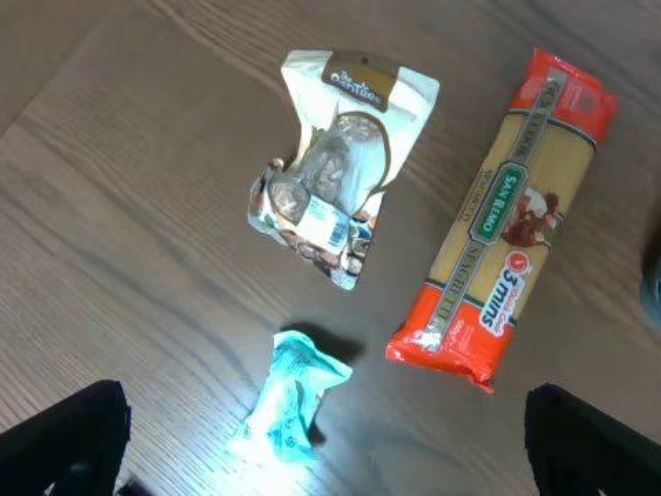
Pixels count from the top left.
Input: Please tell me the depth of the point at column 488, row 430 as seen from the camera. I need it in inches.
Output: 15.8 inches
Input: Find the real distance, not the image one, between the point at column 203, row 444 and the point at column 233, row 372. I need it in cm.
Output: 7.2 centimeters
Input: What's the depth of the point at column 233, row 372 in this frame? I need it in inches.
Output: 16.8 inches
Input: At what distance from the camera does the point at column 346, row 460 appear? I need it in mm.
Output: 406 millimeters
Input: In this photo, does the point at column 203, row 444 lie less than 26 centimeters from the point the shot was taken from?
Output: no
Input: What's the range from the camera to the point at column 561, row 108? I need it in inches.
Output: 16.1 inches
